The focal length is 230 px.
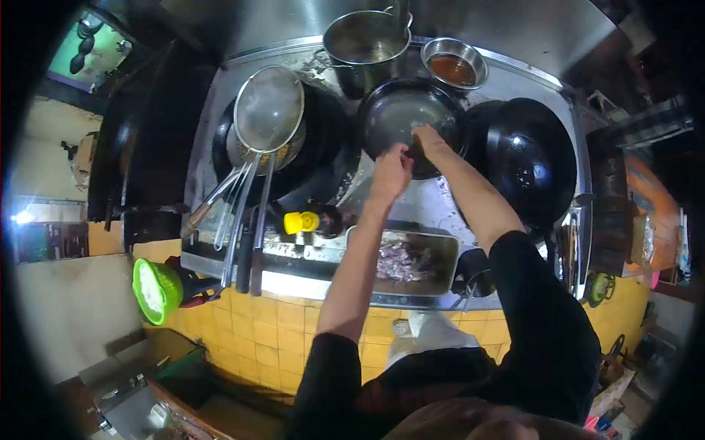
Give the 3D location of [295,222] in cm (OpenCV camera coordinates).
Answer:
(-9.3, 0.2, 31.9)

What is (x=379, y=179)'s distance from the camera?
1.308 feet

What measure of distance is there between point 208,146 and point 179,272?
715mm

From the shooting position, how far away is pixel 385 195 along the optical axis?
383mm

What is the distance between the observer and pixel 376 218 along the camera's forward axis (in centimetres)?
37.8

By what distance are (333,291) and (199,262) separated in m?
0.58

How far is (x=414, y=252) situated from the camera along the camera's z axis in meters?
0.59

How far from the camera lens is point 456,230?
59.2cm

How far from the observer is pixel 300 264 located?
665mm

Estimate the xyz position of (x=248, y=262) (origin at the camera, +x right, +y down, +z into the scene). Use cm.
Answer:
(-27.3, 10.1, 50.0)

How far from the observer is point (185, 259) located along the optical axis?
64.0 centimetres

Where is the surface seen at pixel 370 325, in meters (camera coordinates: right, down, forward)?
(0.063, 0.639, 1.288)

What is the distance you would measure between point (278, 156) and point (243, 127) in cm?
14.0

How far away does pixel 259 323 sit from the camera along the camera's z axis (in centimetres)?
136.3

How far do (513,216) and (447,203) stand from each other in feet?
1.02

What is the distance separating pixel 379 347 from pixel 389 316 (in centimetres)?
23.8

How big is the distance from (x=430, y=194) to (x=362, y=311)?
388mm

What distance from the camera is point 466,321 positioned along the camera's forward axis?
4.008ft
